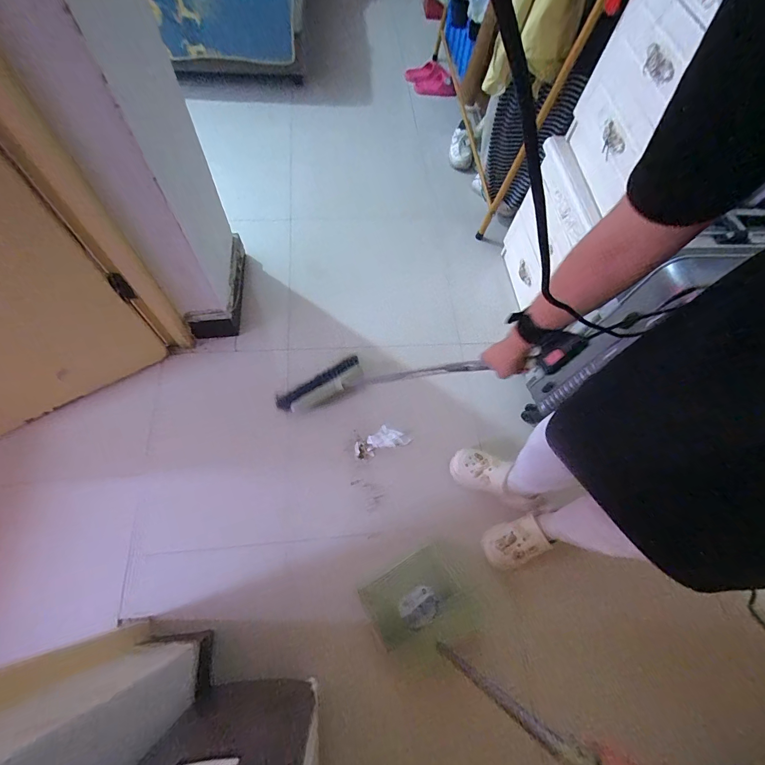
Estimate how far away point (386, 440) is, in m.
1.165
